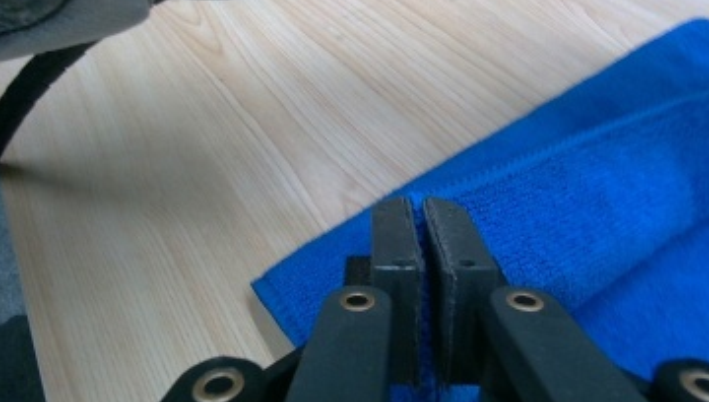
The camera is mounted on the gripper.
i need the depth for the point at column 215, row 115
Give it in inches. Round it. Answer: About 9 inches.
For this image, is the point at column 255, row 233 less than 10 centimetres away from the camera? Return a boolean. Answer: False
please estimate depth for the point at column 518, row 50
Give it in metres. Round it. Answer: About 0.27 metres.
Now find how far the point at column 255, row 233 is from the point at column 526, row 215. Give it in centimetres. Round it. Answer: About 11 centimetres.
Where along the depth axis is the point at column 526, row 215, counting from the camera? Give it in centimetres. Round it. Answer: About 13 centimetres.
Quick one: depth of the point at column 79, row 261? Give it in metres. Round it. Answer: About 0.18 metres.
